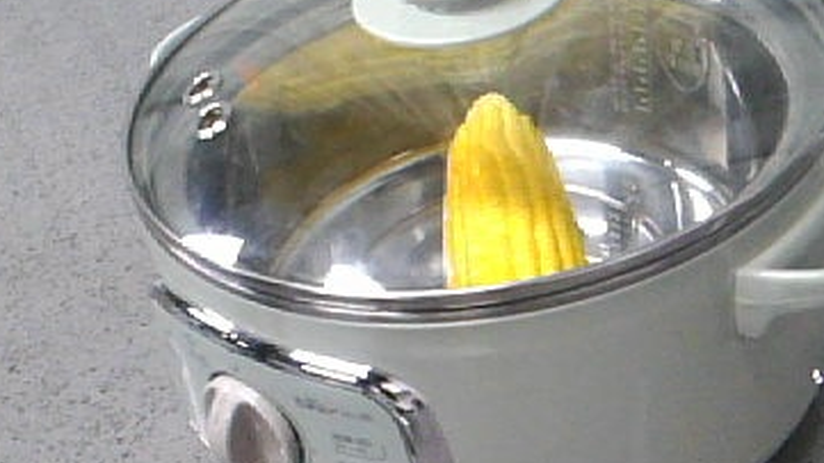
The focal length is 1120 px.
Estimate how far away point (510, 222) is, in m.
0.392
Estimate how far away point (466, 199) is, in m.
0.412
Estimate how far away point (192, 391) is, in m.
0.371
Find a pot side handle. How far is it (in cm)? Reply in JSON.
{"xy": [770, 288], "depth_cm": 31.1}
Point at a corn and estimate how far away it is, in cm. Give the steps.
Location: (512, 231)
Endpoints: (447, 194), (560, 180)
Apparent size = √((560 - 447)² + (194 - 180)²) = 114 px
Physical size ≈ 4.2 cm
Distance = focal length × physical size / apparent size = 1120 × 4.2 / 114 = 41.3 cm
